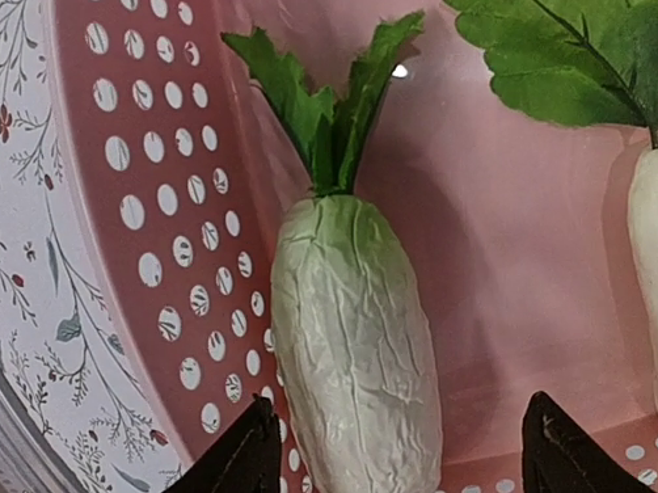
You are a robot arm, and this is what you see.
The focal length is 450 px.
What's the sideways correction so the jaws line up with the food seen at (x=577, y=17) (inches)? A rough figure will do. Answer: Right by 2 inches
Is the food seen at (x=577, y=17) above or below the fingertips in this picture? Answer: Above
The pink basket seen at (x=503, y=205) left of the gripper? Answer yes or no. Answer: No
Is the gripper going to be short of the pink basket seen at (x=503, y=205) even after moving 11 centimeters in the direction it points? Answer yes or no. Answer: No
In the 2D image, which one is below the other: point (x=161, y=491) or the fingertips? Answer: Point (x=161, y=491)
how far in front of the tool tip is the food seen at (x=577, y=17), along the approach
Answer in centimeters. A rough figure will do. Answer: About 7 centimeters
